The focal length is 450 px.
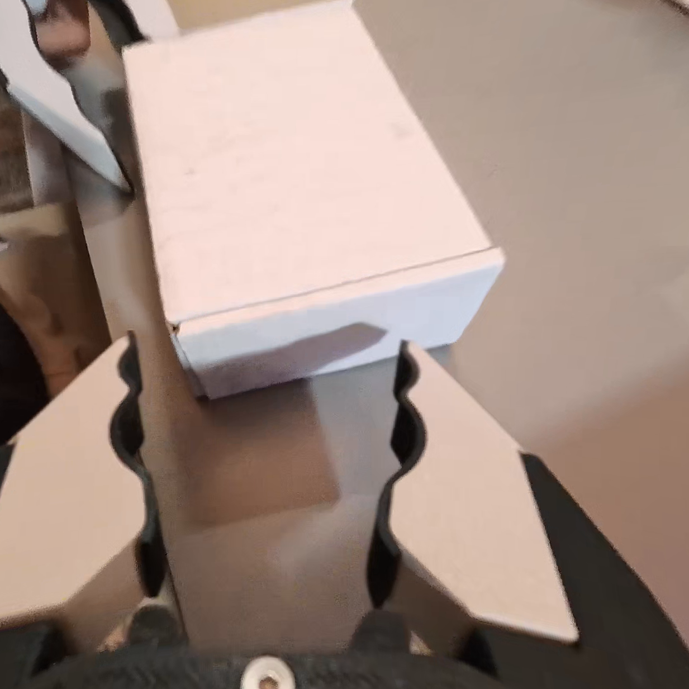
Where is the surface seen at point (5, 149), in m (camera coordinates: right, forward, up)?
(-1.034, 1.260, 0.592)

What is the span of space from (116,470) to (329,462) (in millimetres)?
102

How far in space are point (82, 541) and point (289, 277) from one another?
96 mm

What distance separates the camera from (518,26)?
314 millimetres

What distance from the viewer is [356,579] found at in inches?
5.87

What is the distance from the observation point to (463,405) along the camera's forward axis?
0.344ft

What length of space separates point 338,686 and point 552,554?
0.040 meters

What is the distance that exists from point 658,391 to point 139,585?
0.200 meters

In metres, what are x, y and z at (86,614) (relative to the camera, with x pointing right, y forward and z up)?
(-0.036, 0.055, -0.038)

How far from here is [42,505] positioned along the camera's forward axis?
66 mm

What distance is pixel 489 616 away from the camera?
62mm

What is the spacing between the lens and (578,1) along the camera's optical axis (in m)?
0.330

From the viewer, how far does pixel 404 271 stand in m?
0.145

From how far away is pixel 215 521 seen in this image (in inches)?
6.03

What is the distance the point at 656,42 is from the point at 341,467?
1.035ft

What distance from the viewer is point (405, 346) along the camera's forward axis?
12.8cm

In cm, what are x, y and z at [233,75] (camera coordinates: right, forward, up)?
(-4.7, 18.8, 11.0)
